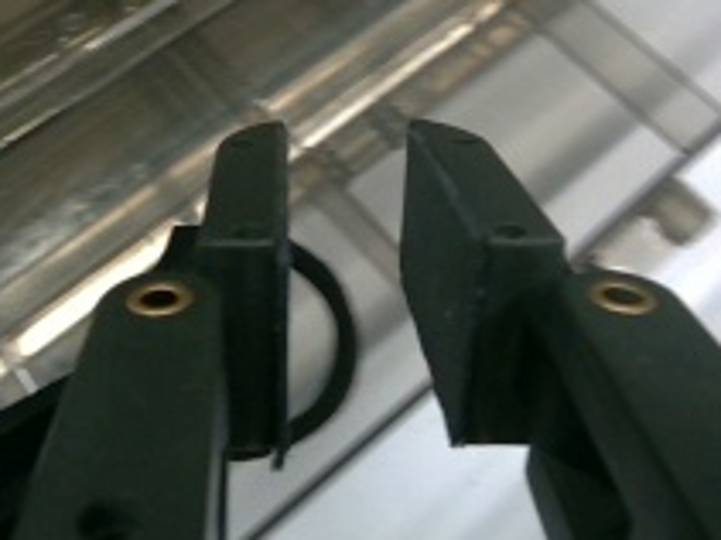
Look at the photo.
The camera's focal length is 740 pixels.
Q: Estimate depth: the surface at [705, 18].
A: about 27.9 centimeters
Q: What's the length of the vector from the surface at [534, 244] to the surface at [459, 203]?
A: about 1.1 centimeters
Q: Determine whether the surface at [534, 244] is positioned at a distance of less than 5 centimeters from the camera. (yes/no)
A: no
Q: Distance of the surface at [623, 377] relative to the surface at [705, 18]?
A: about 25.7 centimeters
Q: Need depth of the surface at [322, 261] from the camera.
A: about 23.6 centimeters
Q: Tell me how far into the scene the surface at [623, 377] sits, measured from the camera.
A: about 6.7 centimeters
Q: How far off is the surface at [15, 288] from the surface at [138, 367]?
A: about 11.3 centimeters
